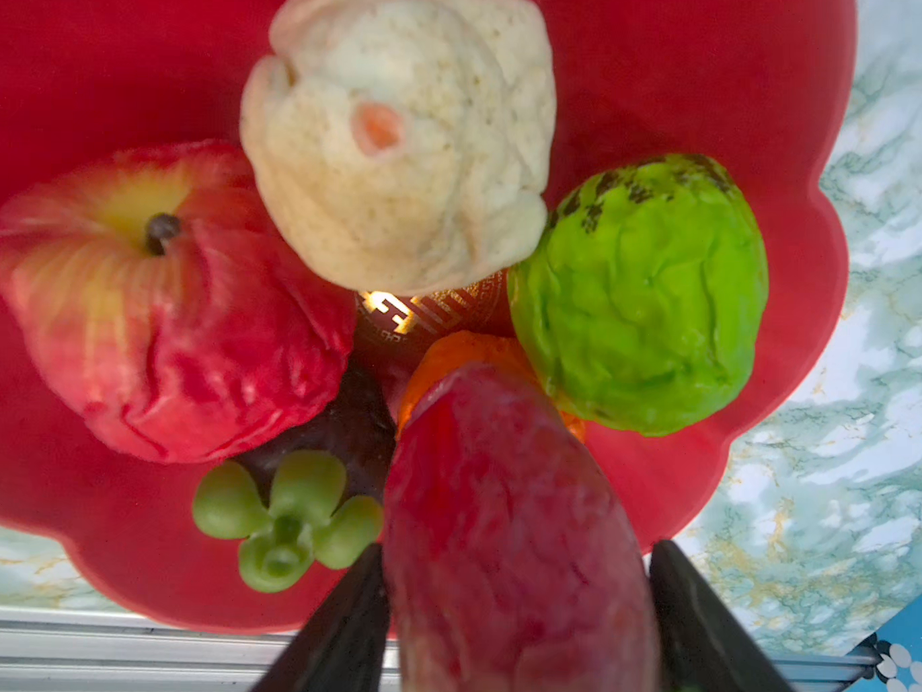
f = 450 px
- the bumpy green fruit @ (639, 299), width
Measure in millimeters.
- Something like 62 mm.
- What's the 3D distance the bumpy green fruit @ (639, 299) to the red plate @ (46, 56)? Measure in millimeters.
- Estimated: 136 mm.
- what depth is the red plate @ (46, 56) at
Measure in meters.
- Depth: 0.094 m.
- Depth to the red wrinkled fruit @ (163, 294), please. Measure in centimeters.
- 8.5 cm or so.
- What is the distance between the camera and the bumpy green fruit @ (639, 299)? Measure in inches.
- The camera is 4.1 in from the bumpy green fruit @ (639, 299).
